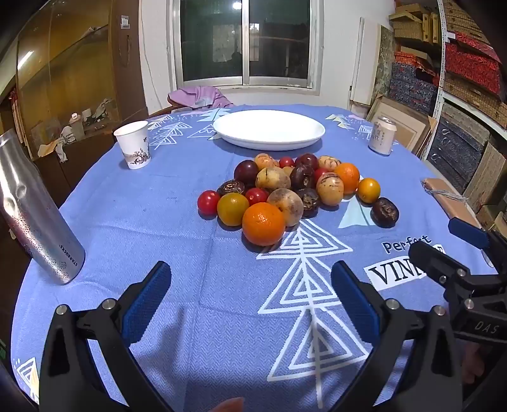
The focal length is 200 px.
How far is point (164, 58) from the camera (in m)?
1.017
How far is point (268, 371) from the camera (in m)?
0.111
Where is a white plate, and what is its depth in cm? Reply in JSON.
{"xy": [252, 129], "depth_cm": 45.9}
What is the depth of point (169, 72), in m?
1.118
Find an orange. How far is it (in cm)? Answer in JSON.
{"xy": [263, 225], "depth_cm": 18.7}
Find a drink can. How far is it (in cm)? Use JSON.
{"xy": [384, 127], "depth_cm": 35.8}
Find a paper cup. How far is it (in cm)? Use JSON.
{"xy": [132, 135], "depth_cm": 29.2}
